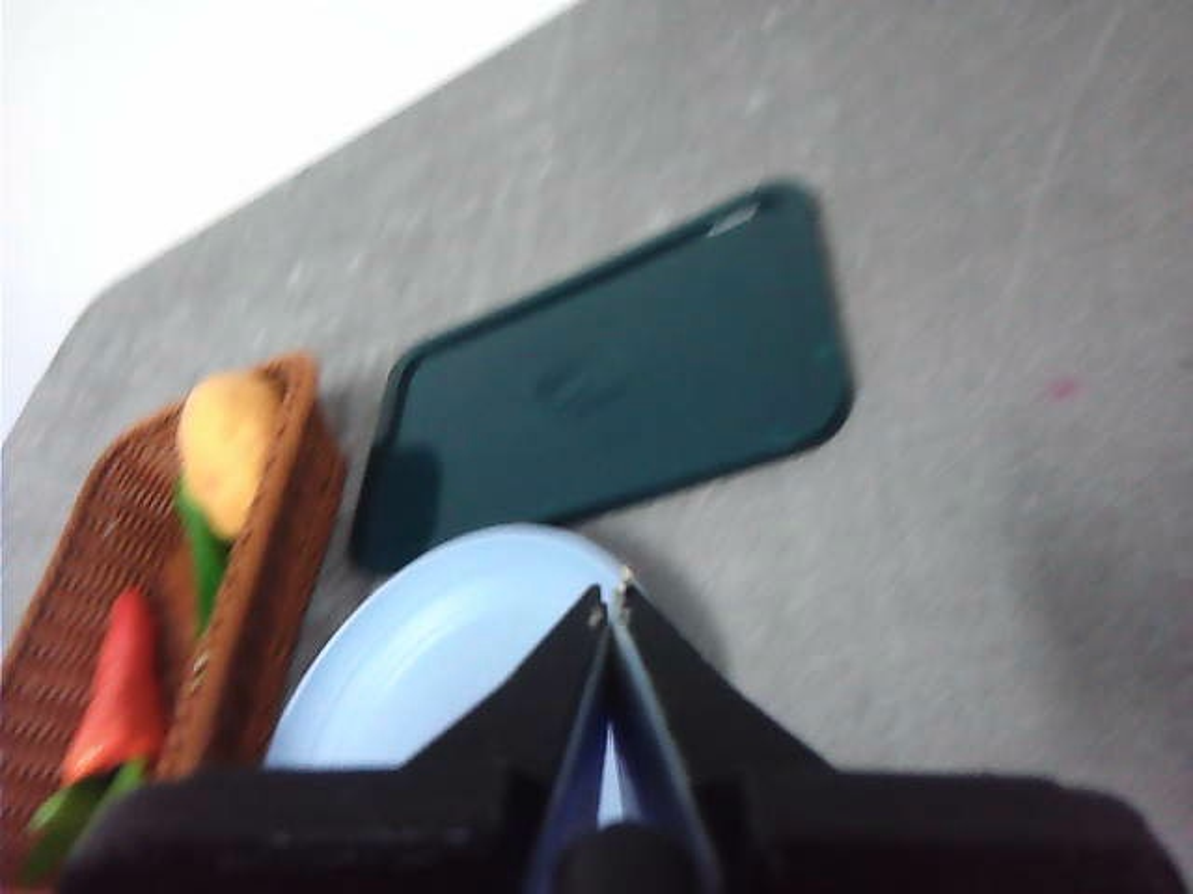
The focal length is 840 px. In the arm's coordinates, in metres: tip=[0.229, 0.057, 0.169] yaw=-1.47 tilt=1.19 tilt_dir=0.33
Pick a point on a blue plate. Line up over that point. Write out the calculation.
Blue plate: at (420, 660)
Going straight down, the gripper lands: below the picture
Offset right in the picture: about -0.187 m
Offset up in the picture: about 0.123 m
Picture right, in the arm's axes = (cos(yaw), sin(yaw)) = (cos(-1.47), sin(-1.47)) = (0.101, -0.995)
Picture up, in the arm's axes = (-sin(yaw), cos(yaw)) = (0.995, 0.101)
Move = offset right * picture right + offset up * picture up = -0.187 * (0.101, -0.995) + 0.123 * (0.995, 0.101) = (0.103, 0.198) m
Goal = tip + move = (0.229, 0.057) + (0.103, 0.198) = (0.332, 0.255) m
Length of the move = sqrt(0.103^2 + 0.198^2) = 0.223 m
Already lined up (within 0.02 m)? 0.223 >= 0.02, so no
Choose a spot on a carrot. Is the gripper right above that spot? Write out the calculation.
Carrot: at (122, 695)
Going straight down, the gripper lands: below the picture
Offset right in the picture: about -0.360 m
Offset up in the picture: about 0.139 m
Picture right, in the arm's axes = (cos(yaw), sin(yaw)) = (cos(-1.47), sin(-1.47)) = (0.101, -0.995)
Picture up, in the arm's axes = (-sin(yaw), cos(yaw)) = (0.995, 0.101)
Move = offset right * picture right + offset up * picture up = -0.360 * (0.101, -0.995) + 0.139 * (0.995, 0.101) = (0.102, 0.372) m
Goal = tip + move = (0.229, 0.057) + (0.102, 0.372) = (0.331, 0.429) m
Length of the move = sqrt(0.102^2 + 0.372^2) = 0.386 m
Lined up (within 0.02 m)? 0.386 >= 0.02, so no
